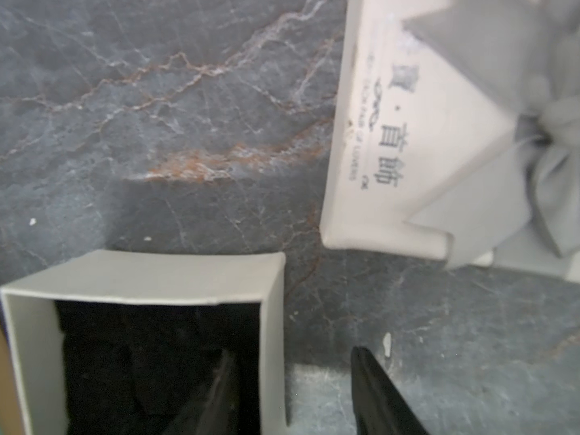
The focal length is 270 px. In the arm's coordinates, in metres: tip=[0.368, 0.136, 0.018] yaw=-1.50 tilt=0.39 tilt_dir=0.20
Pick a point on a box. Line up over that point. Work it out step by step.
Box: pixel (418, 126)
Spot straight below the gripper: (299, 345)
Offset right in the picture ≈ 0.030 m
Offset up in the picture ≈ 0.071 m
Picture right, in the arm's axes = (cos(yaw), sin(yaw)) = (cos(-1.50), sin(-1.50)) = (0.071, -0.997)
Picture up, in the arm's axes = (-sin(yaw), cos(yaw)) = (0.997, 0.071)
Move = offset right × picture right + offset up × picture up = 0.030 × (0.071, -0.997) + 0.071 × (0.997, 0.071) = (0.073, -0.025) m
Target = tip + move = (0.368, 0.136) + (0.073, -0.025) = (0.441, 0.111) m
Length of the move = √(0.073² + (-0.025)²) = 0.077 m
Lined up before the move (within 0.02 m)? 0.077 ≥ 0.02, so no
